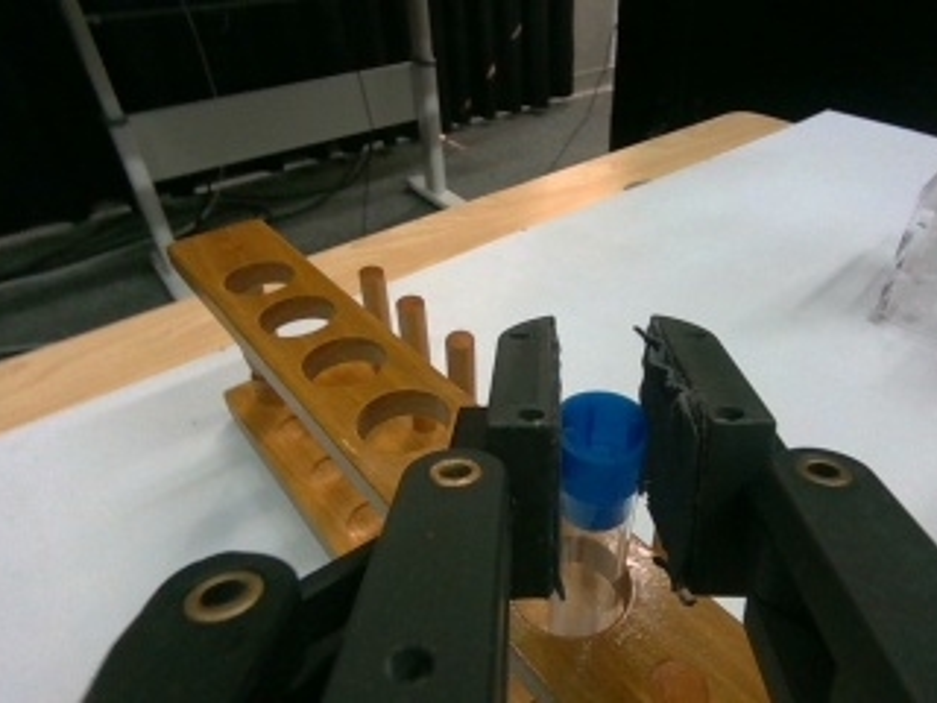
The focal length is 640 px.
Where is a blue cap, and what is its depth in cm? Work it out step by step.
Position in the image: (604, 417)
Edge pixels: (604, 393), (604, 528)
Size in the image = 528 - 393 = 135 px
Real size: about 2.0 cm
Distance = focal length * real size / size in the image = 640 * 2.0 / 135 = 9.5 cm
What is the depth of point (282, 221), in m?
1.819
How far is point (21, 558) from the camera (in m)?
0.222
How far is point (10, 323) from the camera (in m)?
1.424
